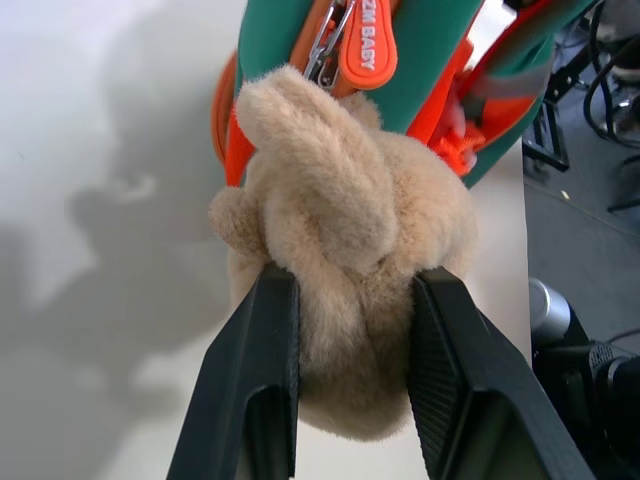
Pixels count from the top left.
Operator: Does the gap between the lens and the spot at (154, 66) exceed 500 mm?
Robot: No
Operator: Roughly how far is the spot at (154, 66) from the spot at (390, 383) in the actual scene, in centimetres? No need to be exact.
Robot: Roughly 28 cm
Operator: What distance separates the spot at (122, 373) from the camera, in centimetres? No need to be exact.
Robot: Roughly 18 cm
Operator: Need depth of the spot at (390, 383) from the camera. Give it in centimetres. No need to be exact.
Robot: Roughly 8 cm
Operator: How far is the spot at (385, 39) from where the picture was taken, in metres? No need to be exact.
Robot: Roughly 0.11 m
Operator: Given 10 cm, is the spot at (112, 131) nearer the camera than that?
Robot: No
